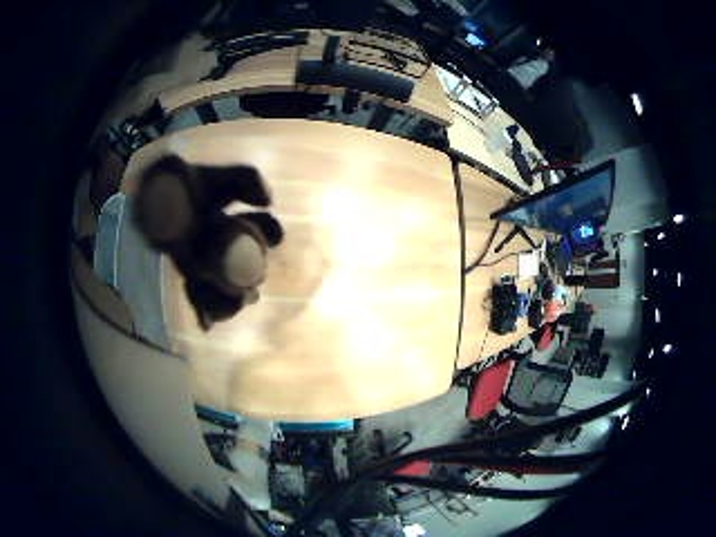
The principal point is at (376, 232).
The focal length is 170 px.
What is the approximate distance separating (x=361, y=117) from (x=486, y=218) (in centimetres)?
133.0

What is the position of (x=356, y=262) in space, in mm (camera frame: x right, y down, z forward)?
(-38, 36, 350)

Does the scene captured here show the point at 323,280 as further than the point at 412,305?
No

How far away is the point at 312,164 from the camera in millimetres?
341

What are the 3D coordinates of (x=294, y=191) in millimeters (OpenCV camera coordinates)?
(-172, -116, 324)

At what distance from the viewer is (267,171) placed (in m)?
0.308

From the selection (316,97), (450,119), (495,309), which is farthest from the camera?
(316,97)

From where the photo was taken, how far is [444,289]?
1.345 ft

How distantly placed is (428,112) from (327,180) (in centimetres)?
35.8

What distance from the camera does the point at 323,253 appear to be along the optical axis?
1.085ft

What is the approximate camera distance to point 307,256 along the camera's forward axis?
320 millimetres

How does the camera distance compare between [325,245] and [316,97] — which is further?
[316,97]

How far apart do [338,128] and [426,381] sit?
711 mm

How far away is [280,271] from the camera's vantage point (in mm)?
300

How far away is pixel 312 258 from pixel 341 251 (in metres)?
0.061

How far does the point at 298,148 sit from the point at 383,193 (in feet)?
0.754

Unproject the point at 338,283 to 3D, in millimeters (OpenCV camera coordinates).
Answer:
(-74, 76, 334)

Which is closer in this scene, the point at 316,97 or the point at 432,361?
the point at 432,361

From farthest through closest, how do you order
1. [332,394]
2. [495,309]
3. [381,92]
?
1. [495,309]
2. [381,92]
3. [332,394]

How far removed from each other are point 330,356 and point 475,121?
1119mm

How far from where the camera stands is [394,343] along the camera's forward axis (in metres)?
0.354

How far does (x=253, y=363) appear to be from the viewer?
25.3 centimetres

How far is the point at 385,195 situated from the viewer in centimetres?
38.9
